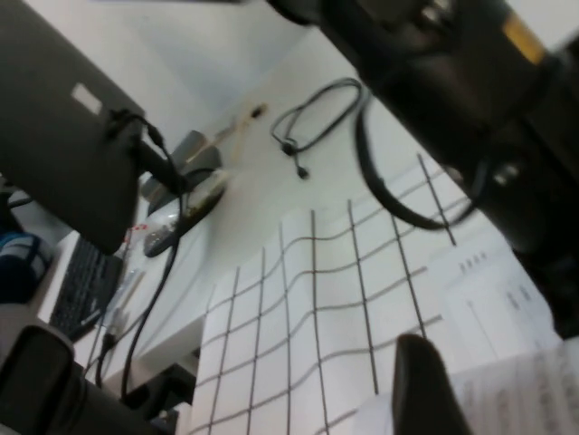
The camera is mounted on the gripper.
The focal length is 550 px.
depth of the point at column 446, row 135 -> 19.7 cm
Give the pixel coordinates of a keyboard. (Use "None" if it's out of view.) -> column 81, row 290
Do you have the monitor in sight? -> Yep
